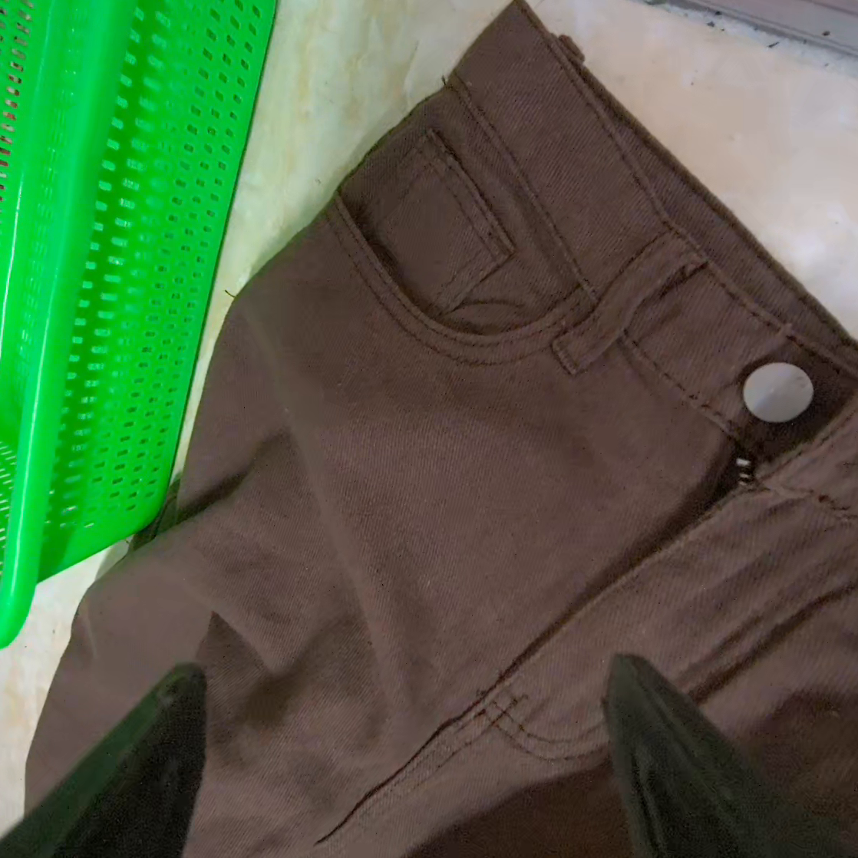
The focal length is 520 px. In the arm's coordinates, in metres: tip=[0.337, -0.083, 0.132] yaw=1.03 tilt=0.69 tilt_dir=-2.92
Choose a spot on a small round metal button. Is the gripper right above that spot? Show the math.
Small round metal button: at (778, 385)
Going straight down, the gripper lands at: (552, 565)
Gap right in the picture: about 0.069 m
Gap up in the picture: about 0.060 m
Picture right, in the arm's axes = (cos(yaw), sin(yaw)) = (cos(1.03), sin(1.03)) = (0.515, 0.857)
Picture up, in the arm's axes = (-sin(yaw), cos(yaw)) = (-0.857, 0.515)
Move = gap right * picture right + gap up * picture up = 0.069 * (0.515, 0.857) + 0.060 * (-0.857, 0.515) = (-0.016, 0.090) m
New position = tip + move = (0.337, -0.083) + (-0.016, 0.090) = (0.321, 0.007) m
Distance to move = sqrt((-0.016)^2 + 0.090^2) = 0.091 m
Lined up (within 0.02 m)? 0.091 >= 0.02, so no
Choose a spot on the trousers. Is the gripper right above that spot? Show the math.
Trousers: at (497, 490)
Going straight down, the gripper lands at: (552, 565)
Gap right in the picture: about -0.019 m
Gap up in the picture: about 0.026 m
Picture right, in the arm's axes = (cos(yaw), sin(yaw)) = (cos(1.03), sin(1.03)) = (0.515, 0.857)
Picture up, in the arm's axes = (-sin(yaw), cos(yaw)) = (-0.857, 0.515)
Move = gap right * picture right + gap up * picture up = -0.019 * (0.515, 0.857) + 0.026 * (-0.857, 0.515) = (-0.032, -0.003) m
New position = tip + move = (0.337, -0.083) + (-0.032, -0.003) = (0.305, -0.086) m
Distance to move = sqrt((-0.032)^2 + (-0.003)^2) = 0.032 m
Lined up (within 0.02 m)? 0.032 >= 0.02, so no
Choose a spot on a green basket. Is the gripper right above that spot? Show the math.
Green basket: at (36, 94)
Going straight down, the gripper lands at: (552, 565)
Gap right in the picture: about -0.341 m
Gap up in the picture: about 0.256 m
Picture right, in the arm's axes = (cos(yaw), sin(yaw)) = (cos(1.03), sin(1.03)) = (0.515, 0.857)
Picture up, in the arm's axes = (-sin(yaw), cos(yaw)) = (-0.857, 0.515)
Move = gap right * picture right + gap up * picture up = -0.341 * (0.515, 0.857) + 0.256 * (-0.857, 0.515) = (-0.395, -0.160) m
New position = tip + move = (0.337, -0.083) + (-0.395, -0.160) = (-0.058, -0.243) m
Distance to move = sqrt((-0.395)^2 + (-0.160)^2) = 0.426 m
Lined up (within 0.02 m)? 0.426 >= 0.02, so no
